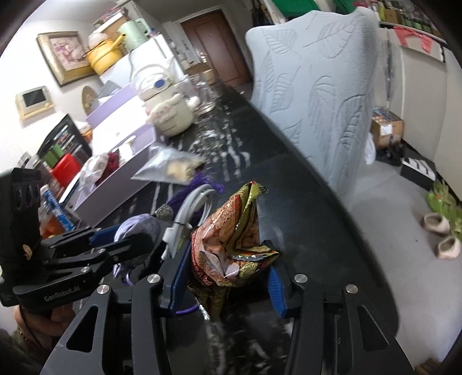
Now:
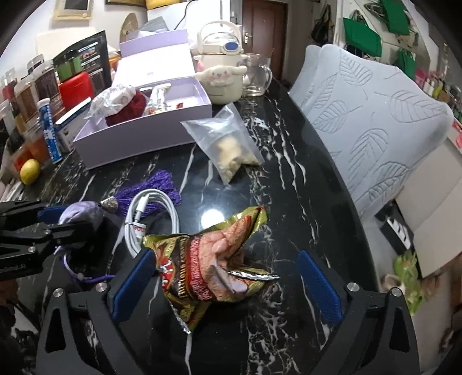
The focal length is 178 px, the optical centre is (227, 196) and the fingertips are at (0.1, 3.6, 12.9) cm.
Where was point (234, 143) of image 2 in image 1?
[178, 165]
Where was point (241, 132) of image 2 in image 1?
[180, 152]
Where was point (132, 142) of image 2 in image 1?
[115, 195]
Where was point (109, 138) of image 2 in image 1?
[98, 198]
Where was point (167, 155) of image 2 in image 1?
[142, 195]
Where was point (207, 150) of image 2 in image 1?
[164, 178]
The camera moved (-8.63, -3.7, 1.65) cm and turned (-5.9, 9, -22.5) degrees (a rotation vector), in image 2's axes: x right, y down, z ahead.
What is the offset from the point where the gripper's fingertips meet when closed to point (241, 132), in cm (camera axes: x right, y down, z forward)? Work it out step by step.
Same point in image 1: (180, 152)
Lens distortion: small
Corrected for the turn = (180, 152) rotated by (5.9, -9, 22.5) degrees = (173, 108)
Disparity in x = 173 - 241 = -68 px
Pixels from centre = 173 - 227 = -54 px
Depth = (focal length · move right - pixels from centre · move ahead) / disparity = (178 · (-8.63) - (-54) · 1.65) / (-68) = (-1536.14 - (-89.1)) / (-68) = -1447.04 / (-68) = 21.3 cm
Right of the camera ≈ 1.8 cm
Down from the camera ≈ -8.1 cm
From the fingertips = (right, down, depth) - fingertips = (1.8, -8.1, 21.3) - (0.1, 3.6, 12.9) = (1.7, -11.7, 8.4) cm
Between the fingers? no
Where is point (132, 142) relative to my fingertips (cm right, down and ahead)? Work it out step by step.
Same point in image 1: (115, 195)
Lens distortion: too large to triangulate
Estimated depth ≈ 22.5 cm
Right of the camera ≈ -13.7 cm
Down from the camera ≈ -7.9 cm
From the fingertips = (right, down, depth) - fingertips = (-13.7, -7.9, 22.5) - (0.1, 3.6, 12.9) = (-13.8, -11.5, 9.6) cm
Between the fingers? no
